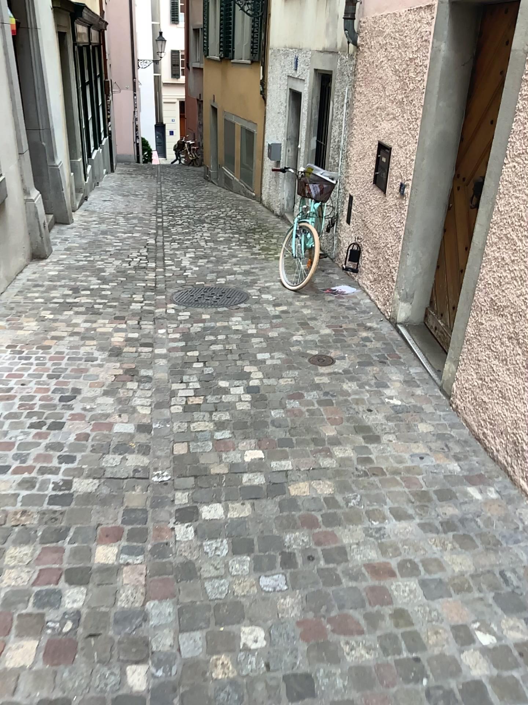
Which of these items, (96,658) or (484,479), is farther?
(484,479)

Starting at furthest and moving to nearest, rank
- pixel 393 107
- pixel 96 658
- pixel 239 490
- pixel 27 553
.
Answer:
pixel 393 107 → pixel 239 490 → pixel 27 553 → pixel 96 658

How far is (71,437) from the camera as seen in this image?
2.91 m

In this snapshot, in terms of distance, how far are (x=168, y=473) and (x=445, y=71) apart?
3.01 m

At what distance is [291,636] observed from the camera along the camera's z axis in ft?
6.13

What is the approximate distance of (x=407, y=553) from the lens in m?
2.22

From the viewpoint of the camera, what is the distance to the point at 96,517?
236cm

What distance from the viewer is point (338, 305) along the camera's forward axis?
4.92 metres

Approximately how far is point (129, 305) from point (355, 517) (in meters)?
3.01

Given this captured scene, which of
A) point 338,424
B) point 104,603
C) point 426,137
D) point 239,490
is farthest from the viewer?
point 426,137

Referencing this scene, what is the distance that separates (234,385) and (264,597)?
66.5 inches

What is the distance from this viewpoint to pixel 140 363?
3.82 metres

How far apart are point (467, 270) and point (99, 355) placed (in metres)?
2.36

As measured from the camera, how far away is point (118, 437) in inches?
116

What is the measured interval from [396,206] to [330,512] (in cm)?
271

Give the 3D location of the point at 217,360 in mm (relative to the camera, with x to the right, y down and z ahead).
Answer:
(-305, 106, 3912)

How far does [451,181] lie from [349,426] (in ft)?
6.26

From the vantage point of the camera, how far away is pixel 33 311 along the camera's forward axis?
4.63 m

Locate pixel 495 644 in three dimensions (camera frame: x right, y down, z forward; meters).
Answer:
(0.73, 0.94, 1.84)

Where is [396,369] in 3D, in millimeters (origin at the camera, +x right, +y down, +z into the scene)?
(866, 157, 3812)

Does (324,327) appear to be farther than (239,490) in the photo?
Yes

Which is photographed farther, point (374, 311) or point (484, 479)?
point (374, 311)

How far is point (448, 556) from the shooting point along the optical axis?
220cm
